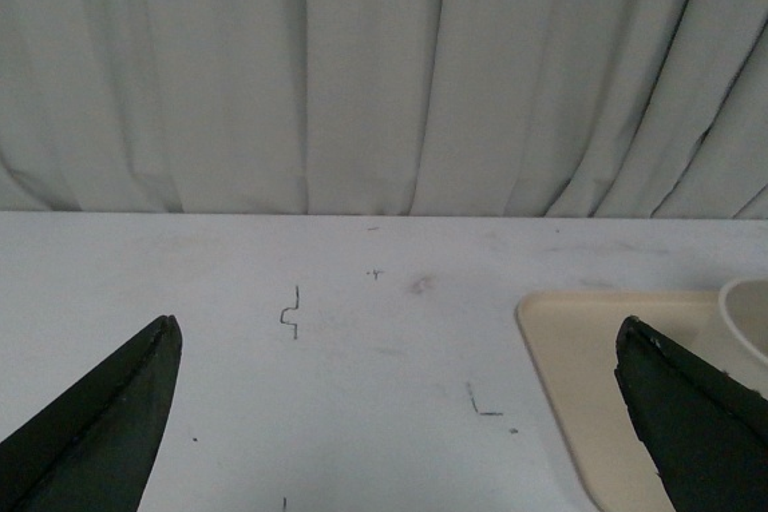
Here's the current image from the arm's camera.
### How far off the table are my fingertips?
260mm

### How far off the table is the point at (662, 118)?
136mm

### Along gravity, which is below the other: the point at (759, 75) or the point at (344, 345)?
the point at (344, 345)

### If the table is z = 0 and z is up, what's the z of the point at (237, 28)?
219mm

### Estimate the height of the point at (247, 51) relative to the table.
198mm

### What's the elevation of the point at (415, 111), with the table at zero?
140mm

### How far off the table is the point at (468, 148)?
98mm

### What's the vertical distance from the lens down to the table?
331mm

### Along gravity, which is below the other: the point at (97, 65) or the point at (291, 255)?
the point at (291, 255)

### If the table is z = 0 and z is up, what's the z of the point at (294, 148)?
94mm

